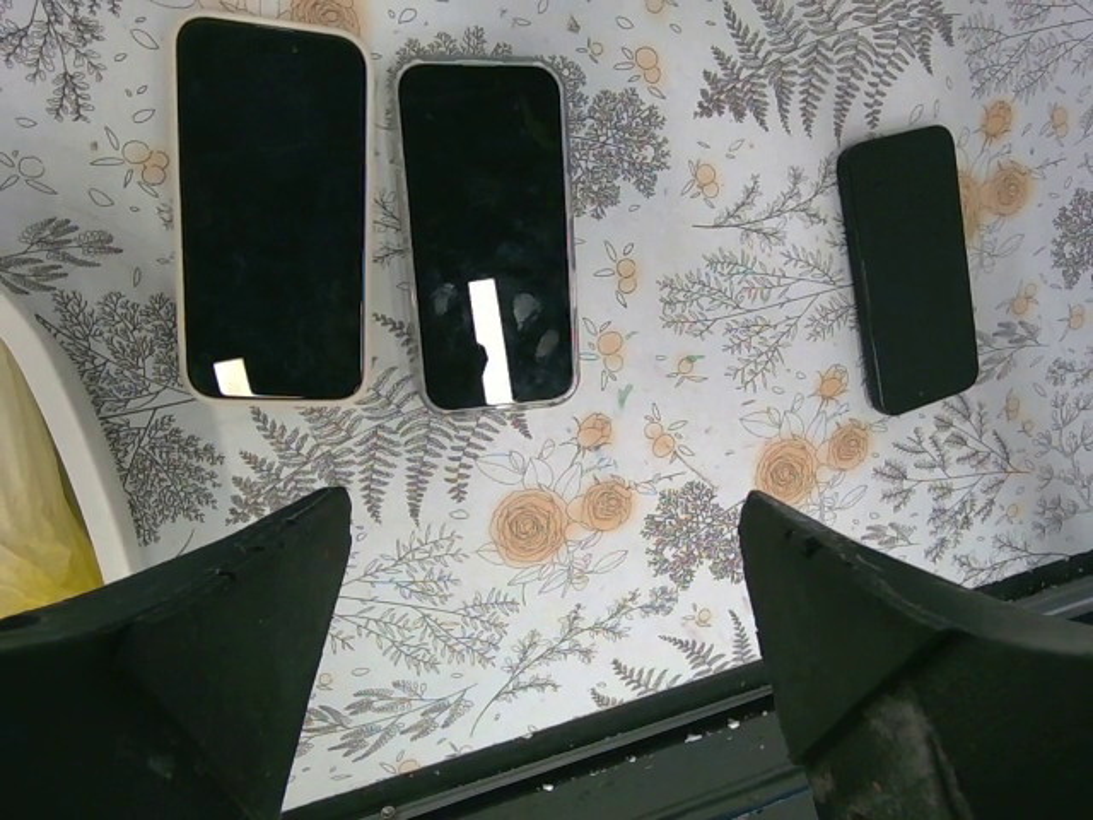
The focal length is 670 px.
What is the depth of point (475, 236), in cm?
29.0
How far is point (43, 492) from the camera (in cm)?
22.7
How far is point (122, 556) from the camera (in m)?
0.209
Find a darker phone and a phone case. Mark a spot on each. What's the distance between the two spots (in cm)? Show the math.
Darker phone: pixel (275, 146), depth ≈ 26.2 cm
Phone case: pixel (369, 103), depth ≈ 26.8 cm
Gap across the image ≈ 4.1 cm
Depth gap = 26.8 − 26.2 = 0.6 cm
Total distance = √(gap across the image² + depth gap²) = √(4.1² + 0.6²) = 4.1 cm
